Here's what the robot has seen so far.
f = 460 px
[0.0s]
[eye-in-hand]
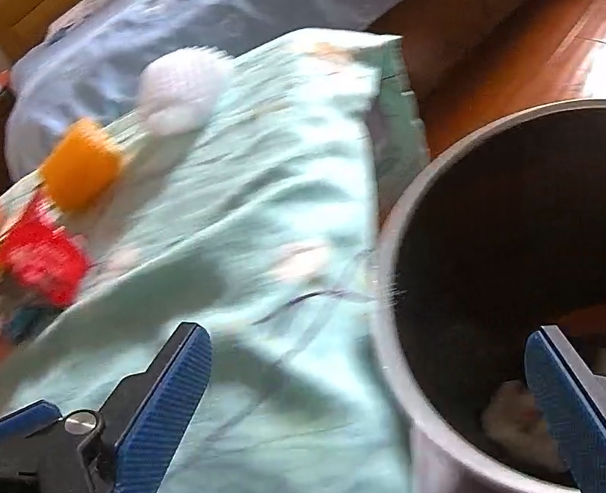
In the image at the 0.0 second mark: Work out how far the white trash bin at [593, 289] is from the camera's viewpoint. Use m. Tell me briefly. It's 0.264 m away.
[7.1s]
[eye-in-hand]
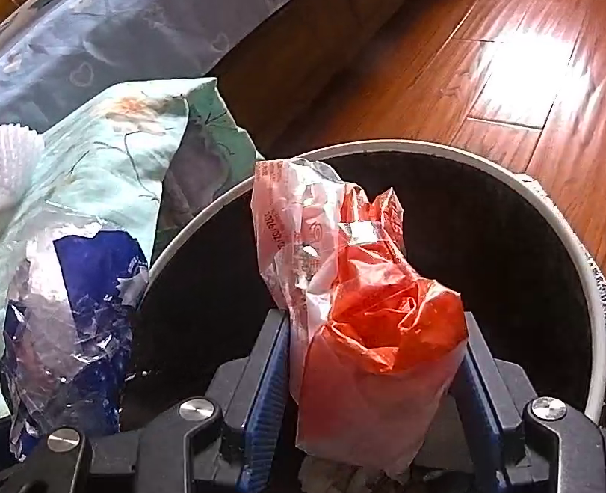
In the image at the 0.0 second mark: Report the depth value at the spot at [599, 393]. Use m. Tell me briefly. About 0.076 m from the camera.
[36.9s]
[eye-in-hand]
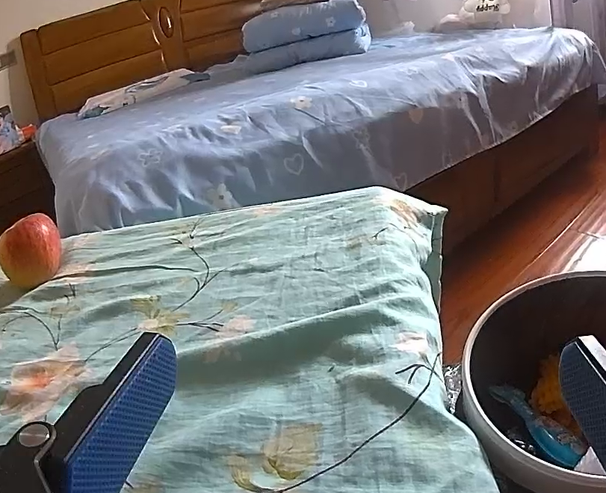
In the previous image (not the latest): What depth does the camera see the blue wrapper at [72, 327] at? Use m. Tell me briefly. The camera is 0.137 m from the blue wrapper at [72, 327].
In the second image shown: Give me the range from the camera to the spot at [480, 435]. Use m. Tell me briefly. Somewhere near 0.079 m.
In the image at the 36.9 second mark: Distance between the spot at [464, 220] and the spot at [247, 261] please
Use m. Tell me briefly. The distance is about 0.840 m.
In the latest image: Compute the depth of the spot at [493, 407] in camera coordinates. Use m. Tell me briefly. I'd estimate 0.307 m.
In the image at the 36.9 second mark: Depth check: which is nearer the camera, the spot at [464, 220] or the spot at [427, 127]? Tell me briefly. That's the spot at [427, 127].
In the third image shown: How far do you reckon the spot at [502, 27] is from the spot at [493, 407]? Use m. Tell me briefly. It comes to 1.906 m.
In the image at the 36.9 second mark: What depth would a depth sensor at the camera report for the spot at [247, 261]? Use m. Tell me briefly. About 0.441 m from the camera.
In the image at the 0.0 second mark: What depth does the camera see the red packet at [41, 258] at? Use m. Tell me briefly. It's about 0.264 m away.
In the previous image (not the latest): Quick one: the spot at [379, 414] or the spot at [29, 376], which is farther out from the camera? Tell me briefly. The spot at [29, 376] is deeper.
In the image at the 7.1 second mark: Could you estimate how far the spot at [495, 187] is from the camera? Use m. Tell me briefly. Around 0.178 m.
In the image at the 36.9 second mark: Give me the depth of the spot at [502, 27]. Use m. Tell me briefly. About 1.708 m.
